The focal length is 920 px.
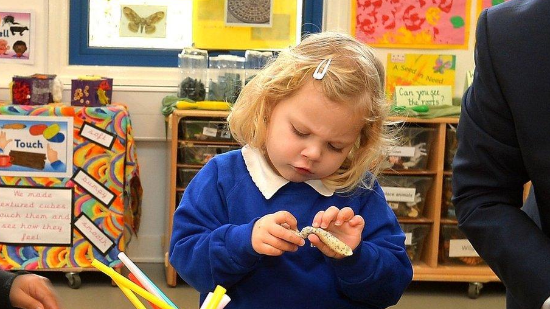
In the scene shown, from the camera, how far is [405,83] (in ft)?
14.3

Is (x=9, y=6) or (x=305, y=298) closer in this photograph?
(x=305, y=298)

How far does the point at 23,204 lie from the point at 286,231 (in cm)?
270

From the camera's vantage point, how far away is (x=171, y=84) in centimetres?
431

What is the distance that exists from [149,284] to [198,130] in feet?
9.34

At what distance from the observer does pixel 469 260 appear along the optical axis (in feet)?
13.5

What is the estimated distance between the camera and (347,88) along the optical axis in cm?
163

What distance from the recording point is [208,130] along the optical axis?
3971 millimetres

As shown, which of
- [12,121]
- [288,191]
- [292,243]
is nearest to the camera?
[292,243]

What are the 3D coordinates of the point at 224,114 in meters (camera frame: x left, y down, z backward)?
(0.21, -0.17, -3.90)

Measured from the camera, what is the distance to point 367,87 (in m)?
1.67

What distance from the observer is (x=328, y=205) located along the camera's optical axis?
1.70m

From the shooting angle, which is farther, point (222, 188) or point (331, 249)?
point (222, 188)

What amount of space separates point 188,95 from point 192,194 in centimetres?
235

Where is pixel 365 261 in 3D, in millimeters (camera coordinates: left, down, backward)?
(-153, 180, -1552)

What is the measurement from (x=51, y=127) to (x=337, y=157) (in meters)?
2.45

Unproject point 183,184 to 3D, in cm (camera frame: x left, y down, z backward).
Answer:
(40, 13, -407)

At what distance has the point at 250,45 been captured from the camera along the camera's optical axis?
4341mm

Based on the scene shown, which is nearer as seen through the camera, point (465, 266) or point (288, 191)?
point (288, 191)

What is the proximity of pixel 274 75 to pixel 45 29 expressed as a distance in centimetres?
277

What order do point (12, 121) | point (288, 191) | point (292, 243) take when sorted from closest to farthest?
1. point (292, 243)
2. point (288, 191)
3. point (12, 121)

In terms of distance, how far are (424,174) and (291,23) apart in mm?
967

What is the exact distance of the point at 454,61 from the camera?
4.37 meters
